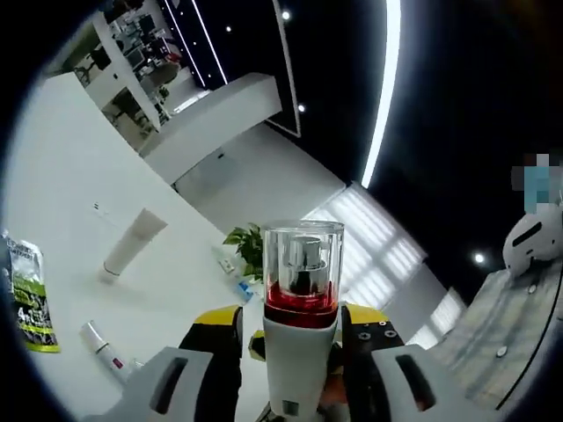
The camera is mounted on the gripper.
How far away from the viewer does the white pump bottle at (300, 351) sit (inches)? 3.0 inches or so.
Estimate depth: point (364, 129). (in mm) Estimated at 2090 millimeters.
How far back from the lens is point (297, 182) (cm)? Its depth is about 287.9 centimeters.
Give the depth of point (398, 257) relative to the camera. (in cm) It's roughly 219.5 centimeters from the lens.
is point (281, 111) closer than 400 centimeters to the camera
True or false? true
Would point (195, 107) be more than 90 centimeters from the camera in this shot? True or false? true
